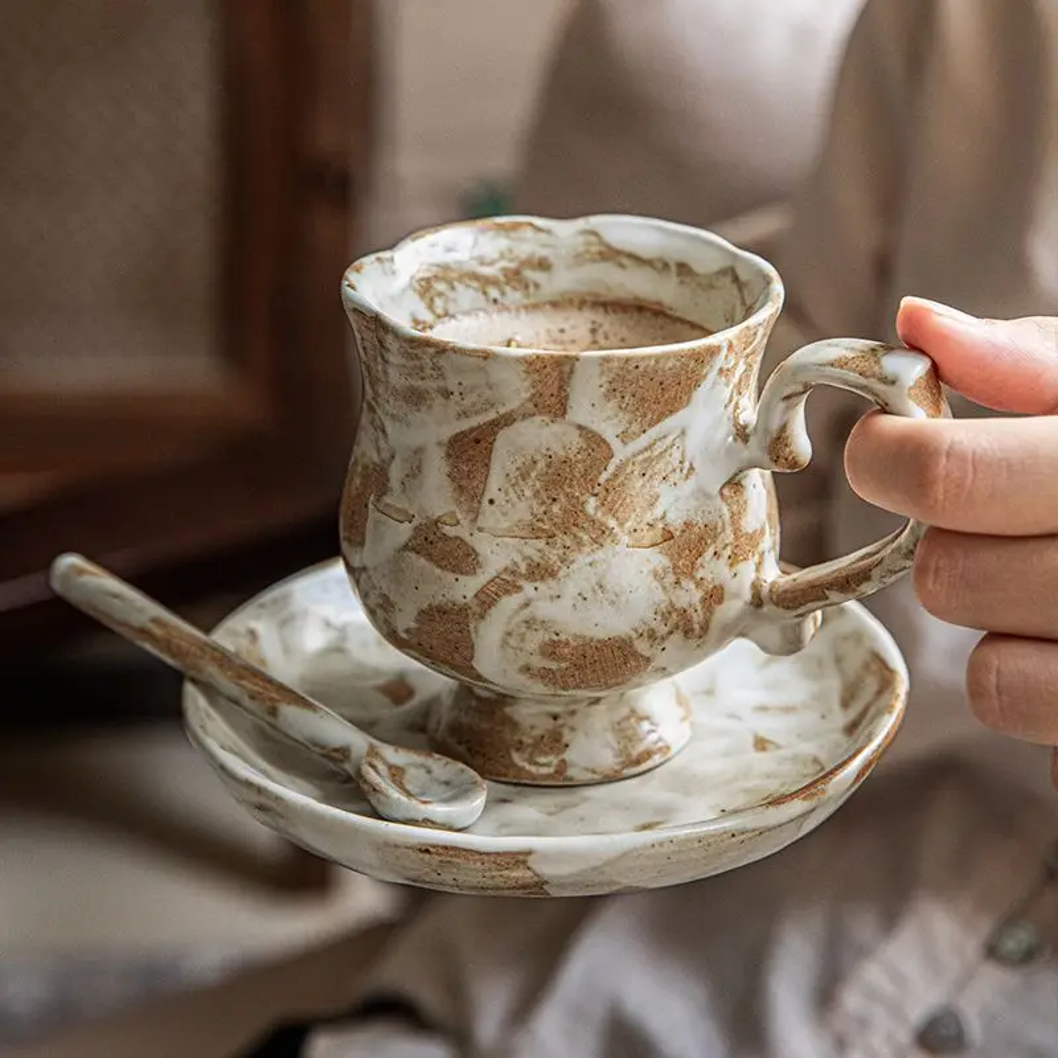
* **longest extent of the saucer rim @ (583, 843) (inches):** 5.0
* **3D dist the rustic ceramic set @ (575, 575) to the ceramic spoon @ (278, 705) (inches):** 2.8
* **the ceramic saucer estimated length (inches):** 5.5
